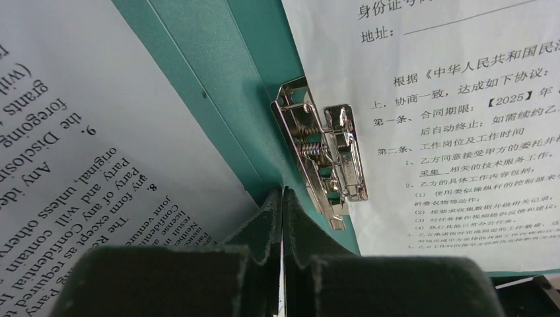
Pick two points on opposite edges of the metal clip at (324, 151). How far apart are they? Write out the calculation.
Actual span: about 2.7 cm
Edges: (297, 164), (356, 138)
Span in pixels = sqrt((356 - 297)^2 + (164 - 138)^2) = 64 px
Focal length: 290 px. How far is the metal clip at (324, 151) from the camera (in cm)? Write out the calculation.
Depth = focal length * actual span / span in pixels = 290 * 2.7 / 64 = 12.2 cm
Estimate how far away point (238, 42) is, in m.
0.094
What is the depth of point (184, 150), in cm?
9.7
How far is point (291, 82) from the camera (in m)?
0.105
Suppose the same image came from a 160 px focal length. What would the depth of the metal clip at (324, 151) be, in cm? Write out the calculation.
Depth = focal length * actual span / span in pixels = 160 * 2.7 / 64 = 6.8 cm
